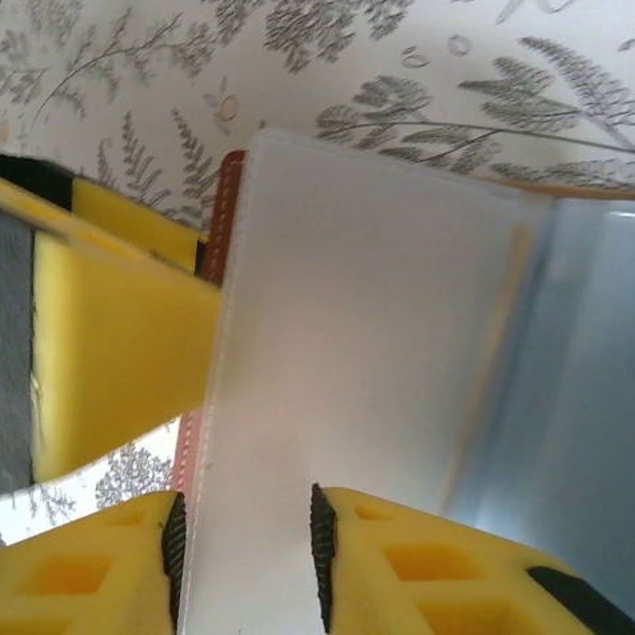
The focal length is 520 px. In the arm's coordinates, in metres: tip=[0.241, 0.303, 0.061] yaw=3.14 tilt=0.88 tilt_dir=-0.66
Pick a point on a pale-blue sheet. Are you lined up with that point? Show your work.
Pale-blue sheet: pixel (606, 396)
Spot straight below the gripper: (359, 472)
Offset right in the picture ~ 0.047 m
Offset up in the picture ~ 0.019 m
Picture right, in the arm's axes = (cos(yaw), sin(yaw)) = (cos(3.14), sin(3.14)) = (-1.000, 0.002)
Picture up, in the arm's axes = (-sin(yaw), cos(yaw)) = (-0.002, -1.000)
Move = offset right * picture right + offset up * picture up = 0.047 * (-1.000, 0.002) + 0.019 * (-0.002, -1.000) = (-0.047, -0.019) m
Goal = tip + move = (0.241, 0.303) + (-0.047, -0.019) = (0.194, 0.284) m
Length of the move = sqrt((-0.047)**2 + (-0.019)**2) = 0.051 m
Lined up (within 0.02 m)? 0.051 >= 0.02, so no
